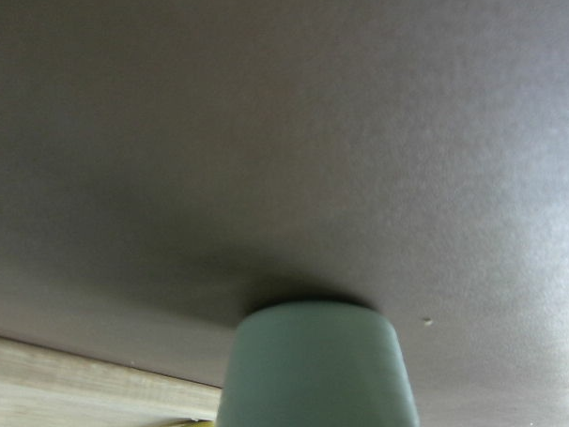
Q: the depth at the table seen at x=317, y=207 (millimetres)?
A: 94 mm
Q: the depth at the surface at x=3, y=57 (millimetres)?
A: 62 mm
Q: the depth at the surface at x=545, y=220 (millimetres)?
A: 96 mm
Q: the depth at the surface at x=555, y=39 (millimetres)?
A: 58 mm
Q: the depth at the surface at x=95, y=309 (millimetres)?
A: 152 mm
